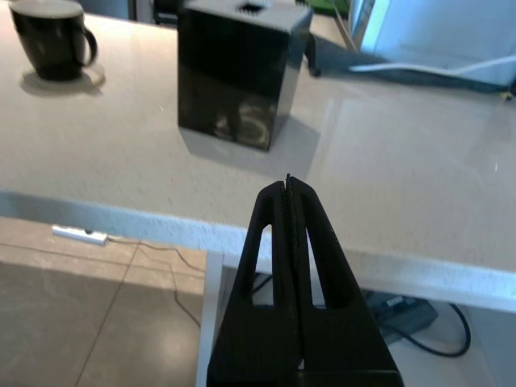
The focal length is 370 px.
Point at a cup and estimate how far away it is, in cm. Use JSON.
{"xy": [51, 29], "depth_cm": 47.3}
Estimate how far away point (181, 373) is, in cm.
116.1
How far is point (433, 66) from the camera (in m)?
0.703
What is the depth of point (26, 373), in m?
1.097
